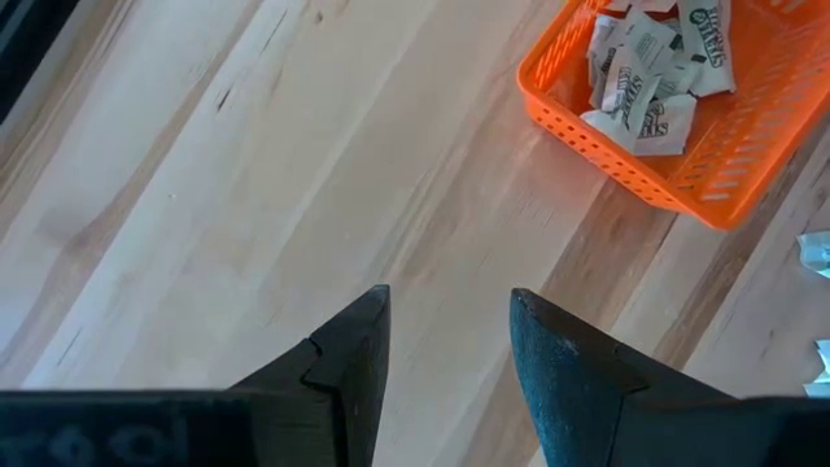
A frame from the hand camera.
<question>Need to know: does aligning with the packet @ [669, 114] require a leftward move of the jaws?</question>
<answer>no</answer>
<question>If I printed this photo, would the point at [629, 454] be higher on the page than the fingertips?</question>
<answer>no</answer>
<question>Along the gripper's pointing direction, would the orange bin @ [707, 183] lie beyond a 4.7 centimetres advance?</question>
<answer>yes</answer>
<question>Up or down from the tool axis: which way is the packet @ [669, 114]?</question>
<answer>up</answer>
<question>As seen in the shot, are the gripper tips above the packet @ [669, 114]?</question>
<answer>no</answer>
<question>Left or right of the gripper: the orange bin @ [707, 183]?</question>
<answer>right</answer>
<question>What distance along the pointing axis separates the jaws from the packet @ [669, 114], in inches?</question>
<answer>5.3 inches</answer>
